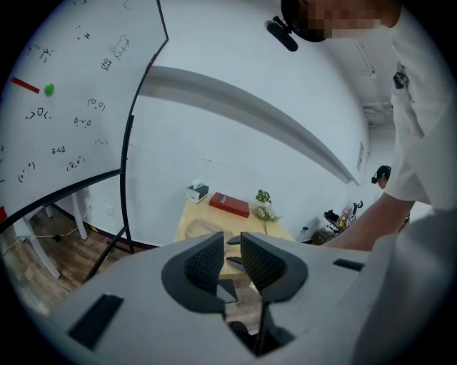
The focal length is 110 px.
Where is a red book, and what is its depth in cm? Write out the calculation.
Position in the image: (223, 202)
Edge pixels: (212, 198), (248, 210)
Span in pixels = √((248 - 212)² + (210 - 198)²) = 38 px
Real span ≈ 23.8 cm
Distance = focal length · real span / span in pixels = 110 · 23.8 / 38 = 68.9 cm
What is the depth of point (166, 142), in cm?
64.6
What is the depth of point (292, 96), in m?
0.607
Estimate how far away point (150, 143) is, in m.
0.615
